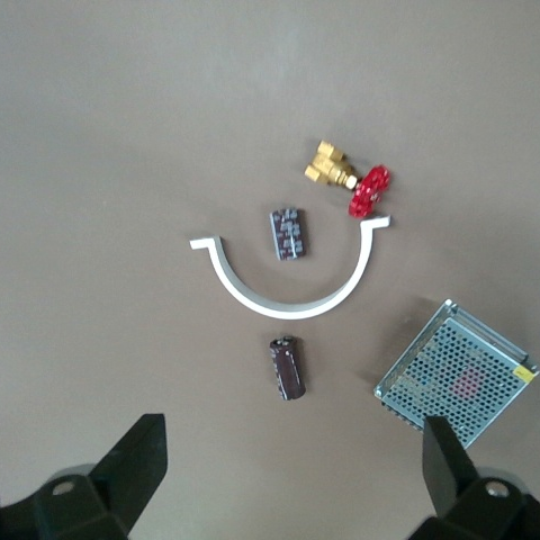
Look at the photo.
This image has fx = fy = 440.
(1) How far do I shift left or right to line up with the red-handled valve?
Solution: 58 millimetres right
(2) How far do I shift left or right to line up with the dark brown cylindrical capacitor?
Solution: 29 millimetres left
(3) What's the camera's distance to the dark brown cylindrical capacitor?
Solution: roughly 455 millimetres
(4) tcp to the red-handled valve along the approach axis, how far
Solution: roughly 229 millimetres
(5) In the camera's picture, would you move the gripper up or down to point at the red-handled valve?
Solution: up
